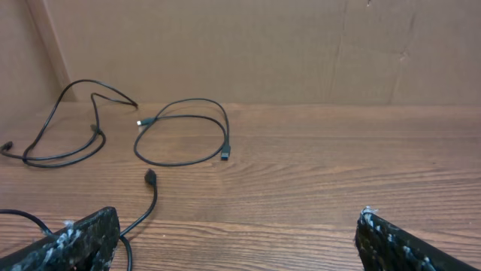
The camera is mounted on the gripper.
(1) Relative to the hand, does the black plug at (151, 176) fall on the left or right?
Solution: left
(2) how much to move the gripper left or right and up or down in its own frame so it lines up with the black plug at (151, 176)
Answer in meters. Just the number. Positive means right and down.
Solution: (-0.136, 0.145)
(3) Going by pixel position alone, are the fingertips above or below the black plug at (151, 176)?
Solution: below
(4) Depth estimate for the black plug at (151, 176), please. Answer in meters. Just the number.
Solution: 0.369
